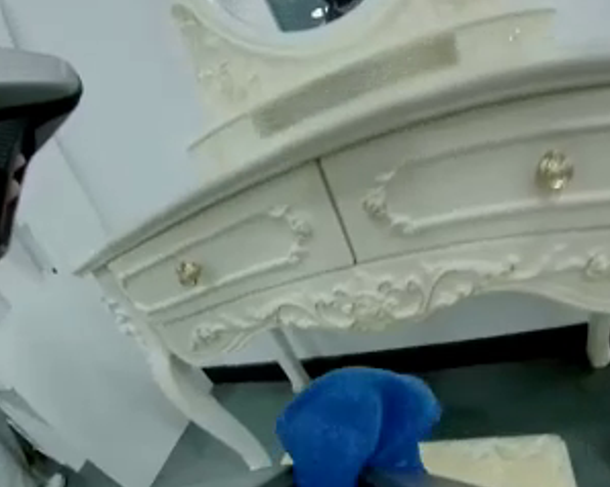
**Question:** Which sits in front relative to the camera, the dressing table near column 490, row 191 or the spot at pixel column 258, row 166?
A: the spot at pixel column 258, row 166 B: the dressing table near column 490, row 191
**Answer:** B

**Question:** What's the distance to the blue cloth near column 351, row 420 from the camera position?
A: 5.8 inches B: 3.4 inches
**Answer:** B

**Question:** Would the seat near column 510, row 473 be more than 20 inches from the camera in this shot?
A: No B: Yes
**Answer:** A

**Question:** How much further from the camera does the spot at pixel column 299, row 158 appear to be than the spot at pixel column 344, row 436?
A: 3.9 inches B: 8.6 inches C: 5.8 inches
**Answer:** B

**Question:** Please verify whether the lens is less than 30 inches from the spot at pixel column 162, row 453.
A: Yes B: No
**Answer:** B

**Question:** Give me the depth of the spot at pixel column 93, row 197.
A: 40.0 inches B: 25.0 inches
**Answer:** A

